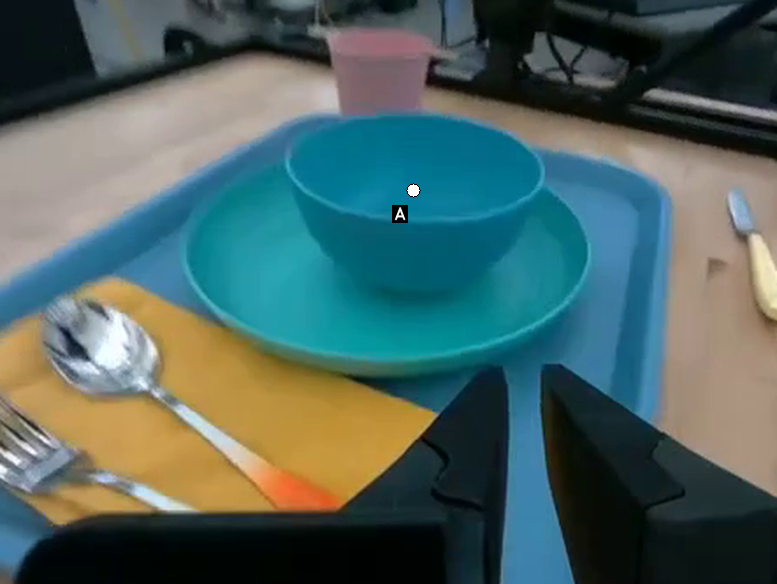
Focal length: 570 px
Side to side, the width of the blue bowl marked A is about 4.9 in.
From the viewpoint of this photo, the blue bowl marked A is 15.8 in away.
